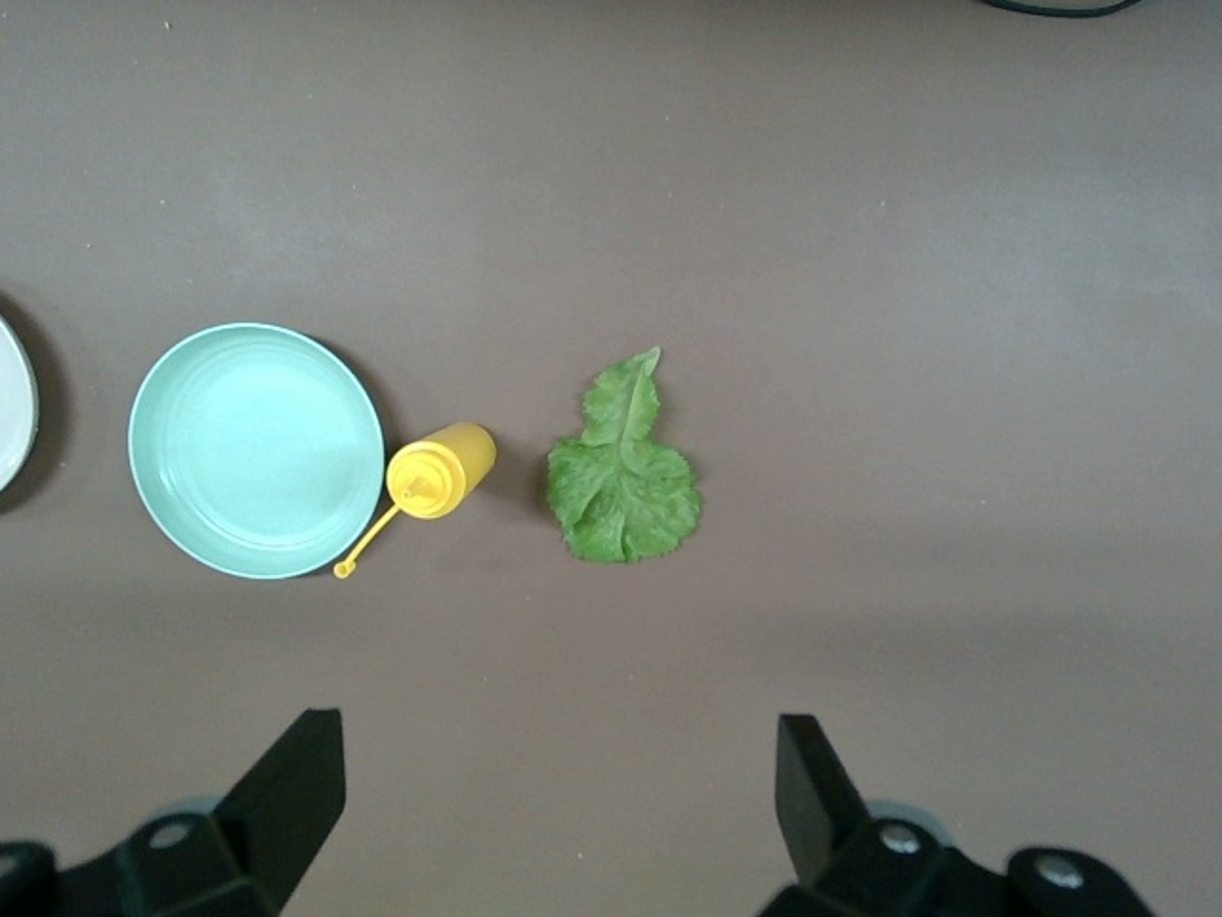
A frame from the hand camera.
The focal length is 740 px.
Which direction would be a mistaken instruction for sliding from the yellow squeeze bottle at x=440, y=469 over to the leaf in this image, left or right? left
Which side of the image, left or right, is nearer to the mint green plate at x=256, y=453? left
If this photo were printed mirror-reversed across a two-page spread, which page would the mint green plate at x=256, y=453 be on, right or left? right
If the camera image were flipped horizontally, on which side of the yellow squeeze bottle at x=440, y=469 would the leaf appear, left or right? left
